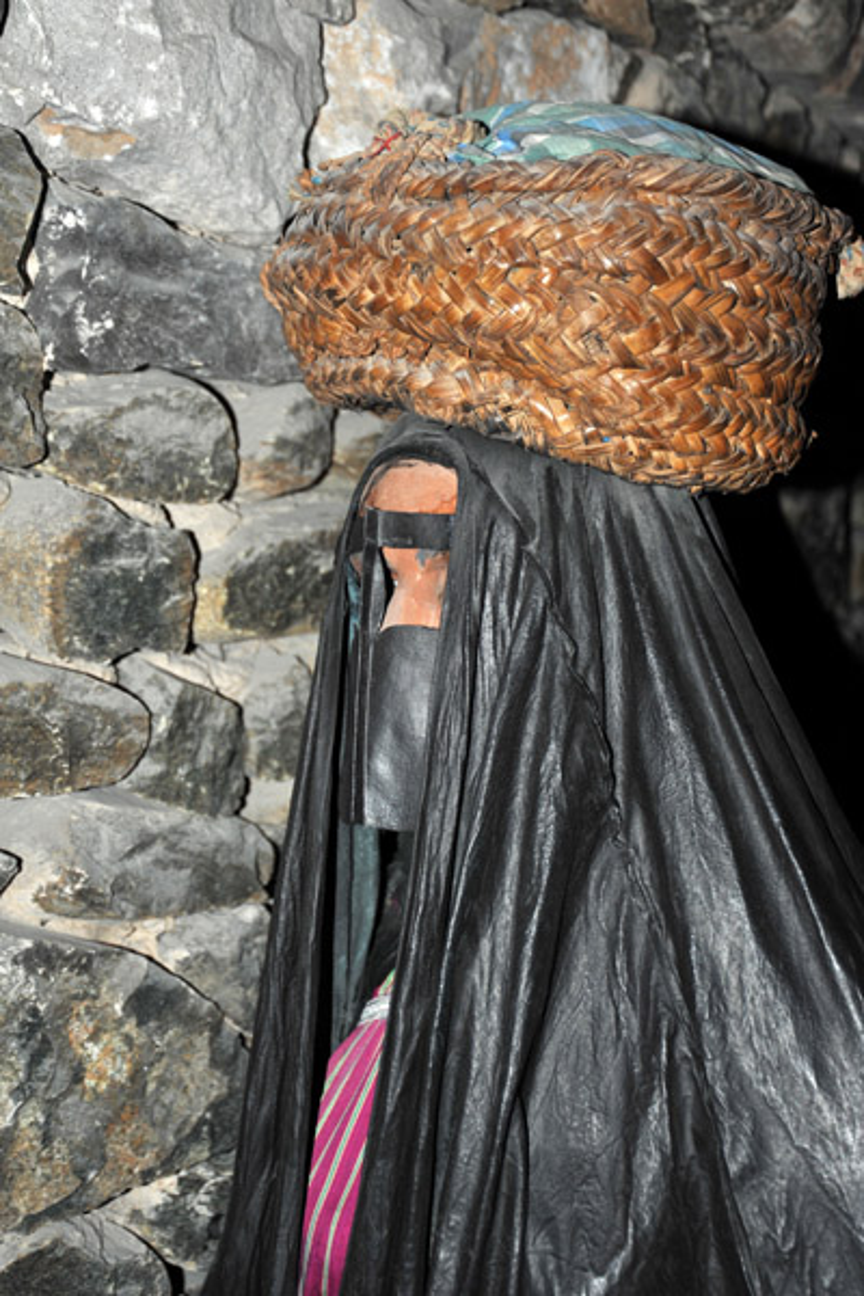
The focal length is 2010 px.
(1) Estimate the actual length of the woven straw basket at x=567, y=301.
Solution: 0.35 m.
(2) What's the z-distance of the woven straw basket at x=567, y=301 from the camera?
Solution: 1.24 m.
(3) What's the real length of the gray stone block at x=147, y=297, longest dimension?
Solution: 0.20 m.
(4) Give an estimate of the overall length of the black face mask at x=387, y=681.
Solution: 0.21 m.
